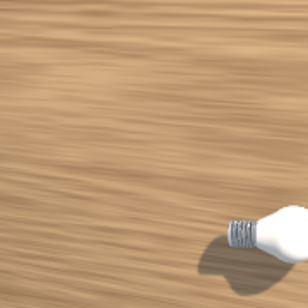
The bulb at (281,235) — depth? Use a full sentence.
The distance between the lens and the bulb at (281,235) is 21.2 centimetres.
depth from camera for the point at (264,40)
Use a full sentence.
The camera is separated from the point at (264,40) by 21.5 centimetres.
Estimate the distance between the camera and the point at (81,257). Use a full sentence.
The z-distance from the camera to the point at (81,257) is 27.7 centimetres.
